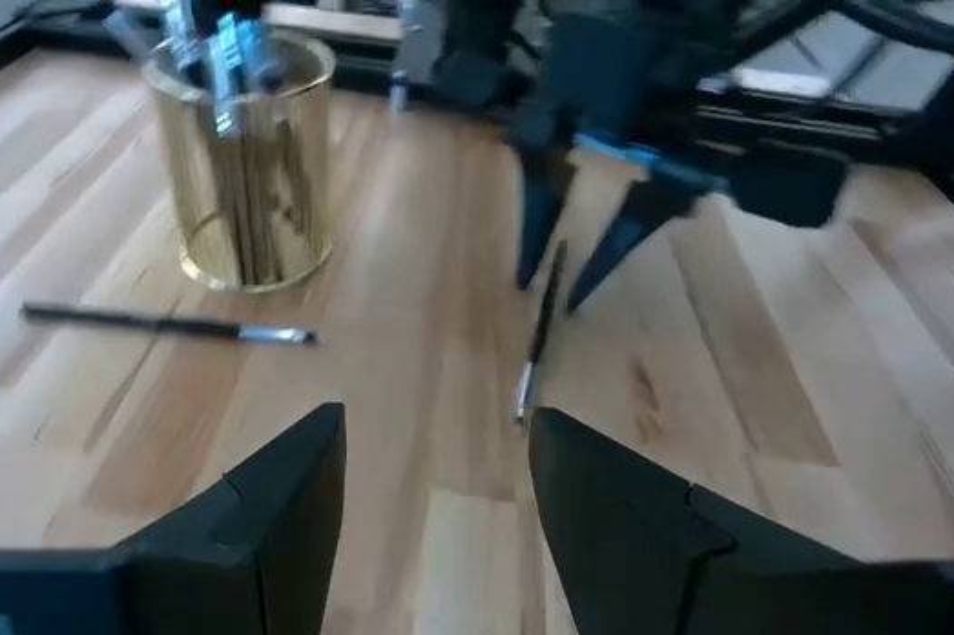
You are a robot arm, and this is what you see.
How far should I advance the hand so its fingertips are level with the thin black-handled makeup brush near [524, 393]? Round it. about 0.15 m
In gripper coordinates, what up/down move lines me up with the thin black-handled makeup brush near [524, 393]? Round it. down 0.06 m
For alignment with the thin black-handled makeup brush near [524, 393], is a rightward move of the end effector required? yes
